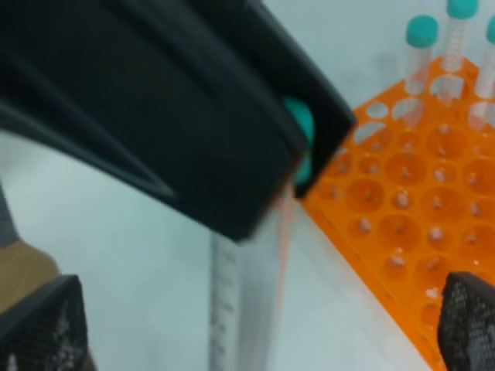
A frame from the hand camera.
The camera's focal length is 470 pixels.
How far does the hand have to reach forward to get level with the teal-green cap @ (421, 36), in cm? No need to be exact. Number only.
24
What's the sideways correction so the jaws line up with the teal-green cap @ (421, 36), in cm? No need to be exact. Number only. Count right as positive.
12
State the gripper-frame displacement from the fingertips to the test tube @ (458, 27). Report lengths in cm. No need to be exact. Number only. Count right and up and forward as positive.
(16, 5, 26)
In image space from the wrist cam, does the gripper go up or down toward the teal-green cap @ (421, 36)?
up
